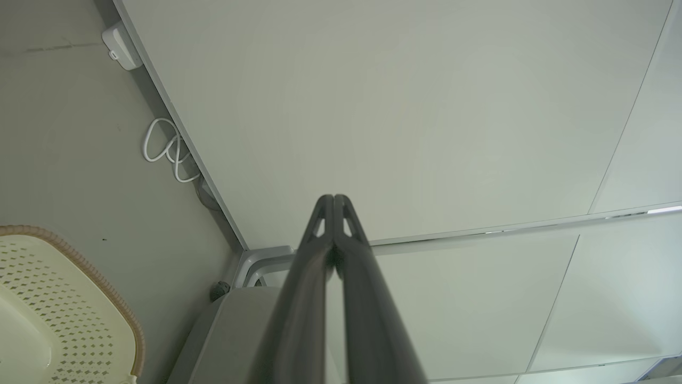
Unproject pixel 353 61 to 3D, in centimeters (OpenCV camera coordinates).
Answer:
(3.1, -28.0, 59.7)

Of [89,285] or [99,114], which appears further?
[99,114]

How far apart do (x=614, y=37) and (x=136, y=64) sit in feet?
3.67

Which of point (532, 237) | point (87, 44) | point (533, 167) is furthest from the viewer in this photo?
point (532, 237)

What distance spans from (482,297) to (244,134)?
3.509 ft

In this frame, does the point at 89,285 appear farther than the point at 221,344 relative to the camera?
No

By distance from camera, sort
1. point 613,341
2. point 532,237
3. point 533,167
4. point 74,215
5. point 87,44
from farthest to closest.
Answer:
point 613,341 → point 532,237 → point 533,167 → point 87,44 → point 74,215

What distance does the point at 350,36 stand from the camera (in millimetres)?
569

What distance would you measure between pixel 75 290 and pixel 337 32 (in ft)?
2.11

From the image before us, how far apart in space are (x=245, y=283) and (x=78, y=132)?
2.174ft

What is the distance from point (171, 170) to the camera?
0.73 meters

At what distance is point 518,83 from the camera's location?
0.61m

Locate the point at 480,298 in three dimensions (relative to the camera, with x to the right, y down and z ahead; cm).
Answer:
(56.7, 46.9, 103.6)

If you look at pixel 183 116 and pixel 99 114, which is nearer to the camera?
pixel 99 114

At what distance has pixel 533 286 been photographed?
3.224ft

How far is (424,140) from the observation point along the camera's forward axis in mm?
701

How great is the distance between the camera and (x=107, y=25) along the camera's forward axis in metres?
0.58

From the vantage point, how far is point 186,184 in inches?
30.87

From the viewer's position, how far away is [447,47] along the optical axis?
0.58 metres

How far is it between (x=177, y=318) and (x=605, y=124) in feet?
4.05

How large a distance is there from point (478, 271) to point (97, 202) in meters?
1.14

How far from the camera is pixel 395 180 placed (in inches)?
30.40

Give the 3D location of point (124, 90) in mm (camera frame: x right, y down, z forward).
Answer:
(-519, -222, 610)
